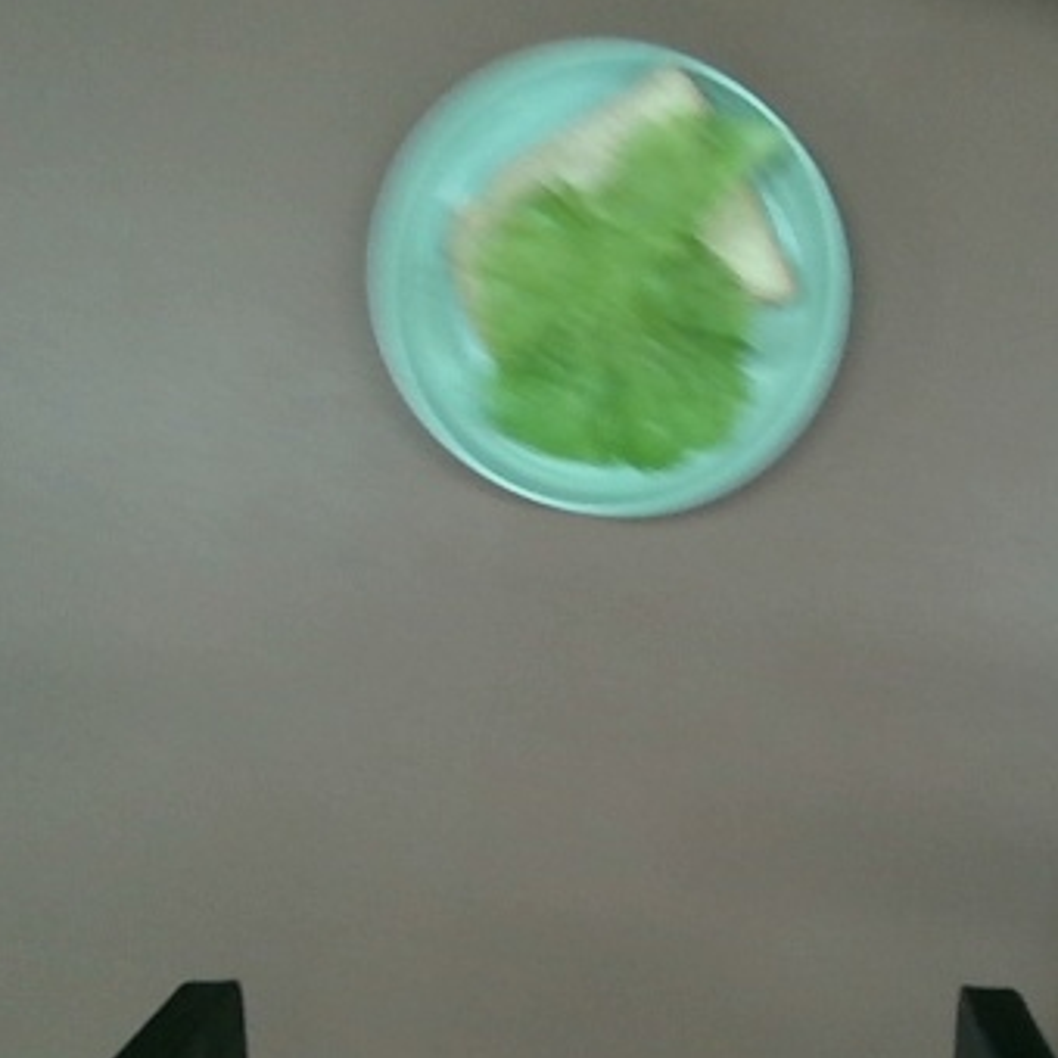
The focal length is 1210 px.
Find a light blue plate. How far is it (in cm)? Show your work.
Location: (511, 107)
Opposite edges: (368, 278), (847, 278)
Size in pixels = 847 − 368 = 479 px
Actual size ≈ 20.6 cm
Distance = focal length × actual size ÷ size in pixels = 1210 × 20.6 ÷ 479 = 52.0 cm
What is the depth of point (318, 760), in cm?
54.4
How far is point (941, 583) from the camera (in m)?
0.547
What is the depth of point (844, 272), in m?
0.520
